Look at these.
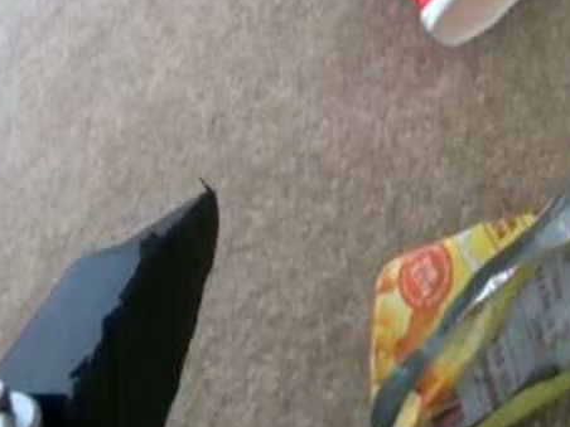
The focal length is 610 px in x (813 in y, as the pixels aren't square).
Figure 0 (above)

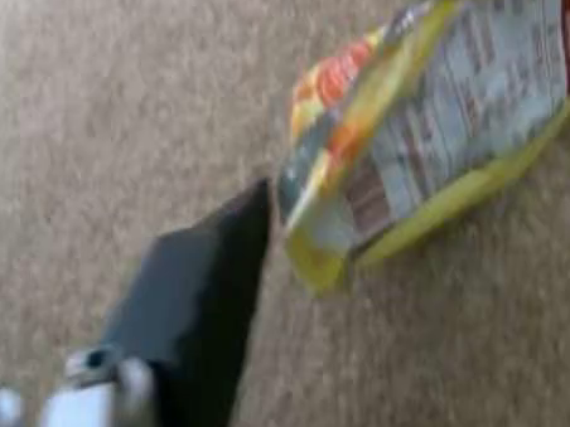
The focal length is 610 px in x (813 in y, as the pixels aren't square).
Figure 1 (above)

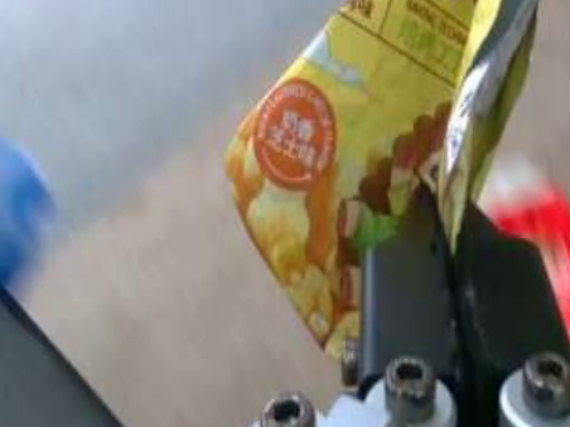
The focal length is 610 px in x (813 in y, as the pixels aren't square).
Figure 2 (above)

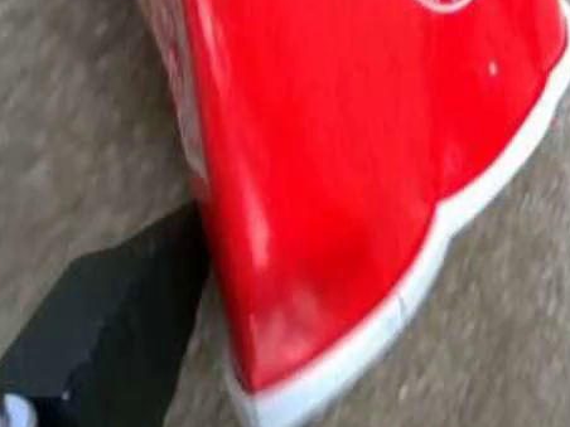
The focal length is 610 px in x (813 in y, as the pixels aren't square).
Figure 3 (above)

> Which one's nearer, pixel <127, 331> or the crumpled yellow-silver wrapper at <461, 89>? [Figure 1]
pixel <127, 331>
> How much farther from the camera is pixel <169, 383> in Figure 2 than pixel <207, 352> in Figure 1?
44.2 cm
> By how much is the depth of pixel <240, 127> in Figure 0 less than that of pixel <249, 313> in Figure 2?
25.7 cm
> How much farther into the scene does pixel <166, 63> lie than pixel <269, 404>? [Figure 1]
approximately 9.1 cm
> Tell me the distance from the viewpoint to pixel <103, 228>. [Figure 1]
approximately 22.3 cm
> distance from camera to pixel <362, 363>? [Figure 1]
approximately 14.7 cm
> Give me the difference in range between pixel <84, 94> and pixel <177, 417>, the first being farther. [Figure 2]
approximately 65.4 cm
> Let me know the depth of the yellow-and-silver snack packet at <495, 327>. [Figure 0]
approximately 13.1 cm
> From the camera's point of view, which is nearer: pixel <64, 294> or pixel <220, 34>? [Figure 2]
pixel <64, 294>
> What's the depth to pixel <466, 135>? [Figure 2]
approximately 11.2 cm
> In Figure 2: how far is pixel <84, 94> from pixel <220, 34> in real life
approximately 25.9 cm
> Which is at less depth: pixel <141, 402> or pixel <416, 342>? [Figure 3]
pixel <141, 402>
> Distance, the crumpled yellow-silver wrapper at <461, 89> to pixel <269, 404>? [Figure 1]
approximately 7.6 cm
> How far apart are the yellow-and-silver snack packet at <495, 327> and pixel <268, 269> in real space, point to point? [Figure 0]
approximately 12.4 cm
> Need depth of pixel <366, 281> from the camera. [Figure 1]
approximately 15.6 cm
